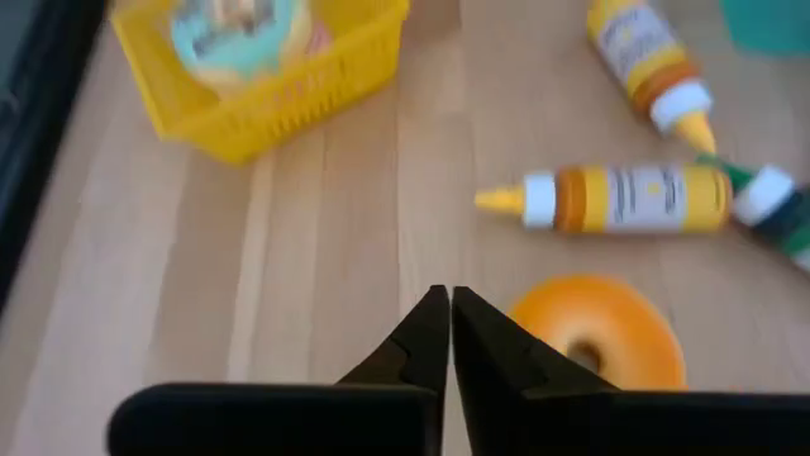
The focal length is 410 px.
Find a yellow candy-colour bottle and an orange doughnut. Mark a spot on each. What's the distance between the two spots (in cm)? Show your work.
Yellow candy-colour bottle: pixel (637, 43), depth: about 23.3 cm
Orange doughnut: pixel (584, 312), depth: about 20.3 cm
Offset across the image: about 15.4 cm
Depth offset = 23.3 - 20.3 = 3.0 cm
Straight-line distance = sqrt(offset across the image^2 + depth offset^2) = sqrt(15.4^2 + 3.0^2) = 15.7 cm
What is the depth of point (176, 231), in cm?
25.3
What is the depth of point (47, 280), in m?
0.249
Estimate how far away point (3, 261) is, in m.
0.249
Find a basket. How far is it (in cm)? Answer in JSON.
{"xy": [234, 126], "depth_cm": 23.1}
